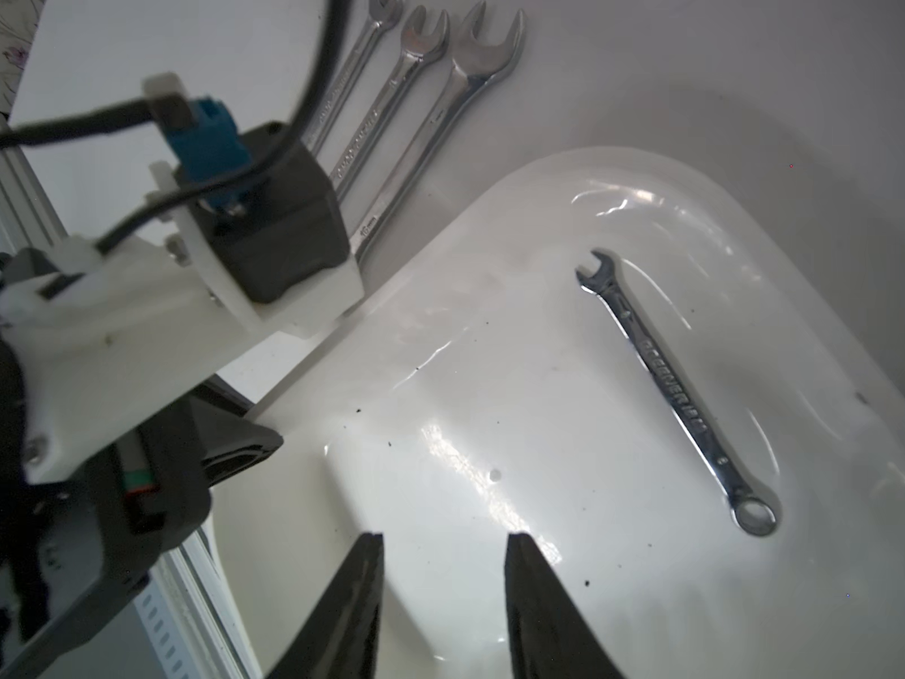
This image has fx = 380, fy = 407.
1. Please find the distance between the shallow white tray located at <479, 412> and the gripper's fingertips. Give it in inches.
3.9
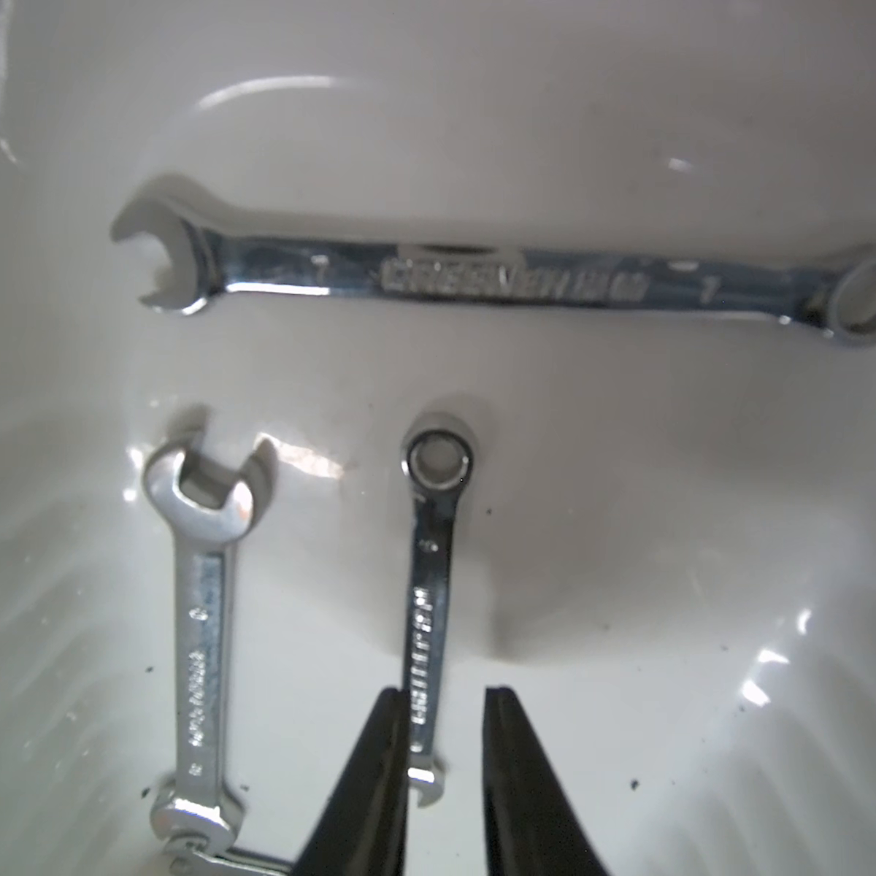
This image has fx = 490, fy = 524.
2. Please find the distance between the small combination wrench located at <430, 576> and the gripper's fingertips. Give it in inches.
1.0
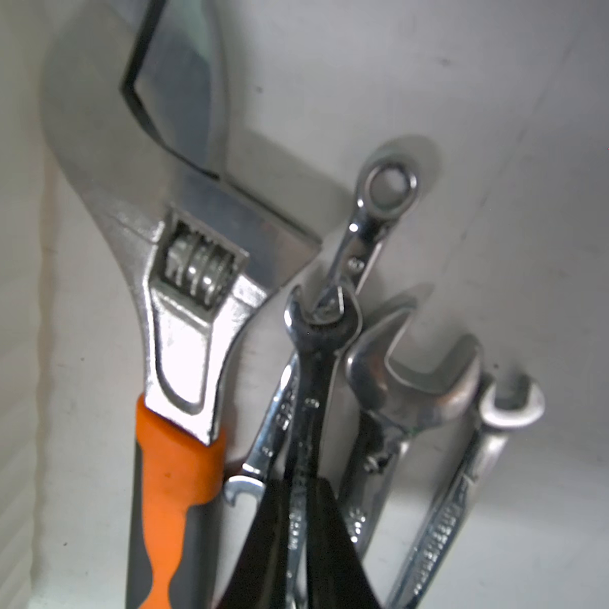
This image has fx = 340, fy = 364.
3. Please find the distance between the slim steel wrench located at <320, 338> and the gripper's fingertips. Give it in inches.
1.9
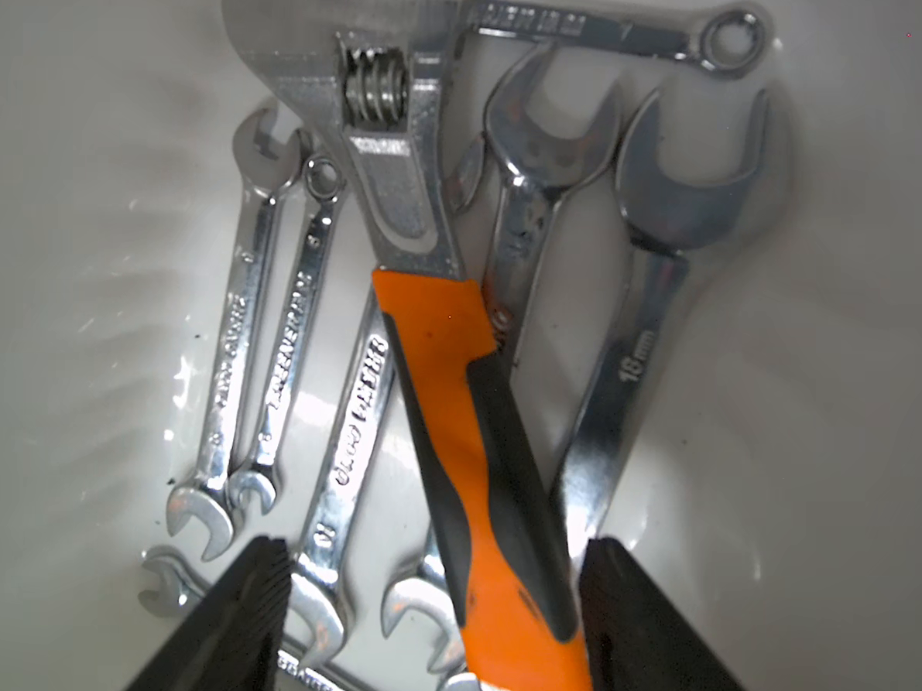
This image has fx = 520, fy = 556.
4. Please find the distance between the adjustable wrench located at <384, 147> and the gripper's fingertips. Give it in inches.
3.0
